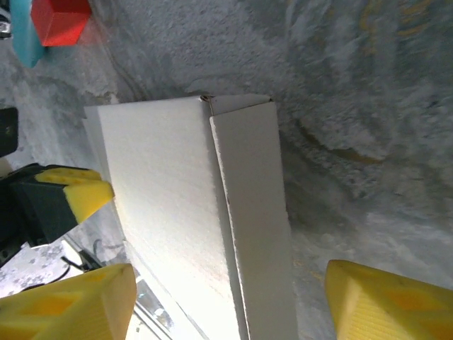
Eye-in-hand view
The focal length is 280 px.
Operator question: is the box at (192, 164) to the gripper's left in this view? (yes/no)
yes
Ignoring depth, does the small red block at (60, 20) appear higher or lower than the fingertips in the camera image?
The small red block at (60, 20) is higher in the camera image.
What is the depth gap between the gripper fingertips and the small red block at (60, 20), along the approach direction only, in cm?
18.6 cm.
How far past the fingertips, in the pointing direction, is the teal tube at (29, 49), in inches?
10.8 in in the pointing direction.
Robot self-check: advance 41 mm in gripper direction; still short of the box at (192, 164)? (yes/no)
no
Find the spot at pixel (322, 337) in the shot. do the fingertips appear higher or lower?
In the shot, the fingertips appear higher than the spot at pixel (322, 337).
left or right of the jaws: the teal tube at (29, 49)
Confirmed: left.
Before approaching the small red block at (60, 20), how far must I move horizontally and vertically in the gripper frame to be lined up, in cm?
It's 13.7 cm left and 8.7 cm up.
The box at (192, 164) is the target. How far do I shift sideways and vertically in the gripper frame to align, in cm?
The gripper should go 1.3 cm left and 3.3 cm up.
